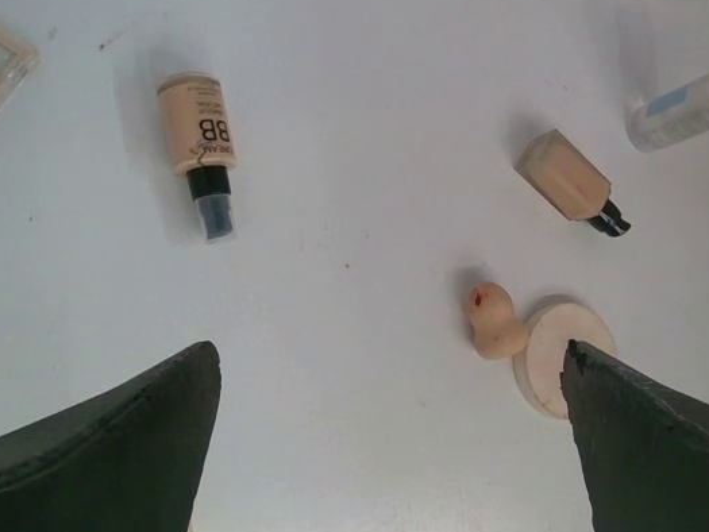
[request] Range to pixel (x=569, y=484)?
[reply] Pixel (x=569, y=484) sits about 42.4cm away.
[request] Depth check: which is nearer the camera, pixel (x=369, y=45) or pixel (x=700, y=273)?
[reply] That would be pixel (x=369, y=45).
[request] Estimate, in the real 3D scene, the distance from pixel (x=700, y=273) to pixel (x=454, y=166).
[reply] Around 25.7cm.
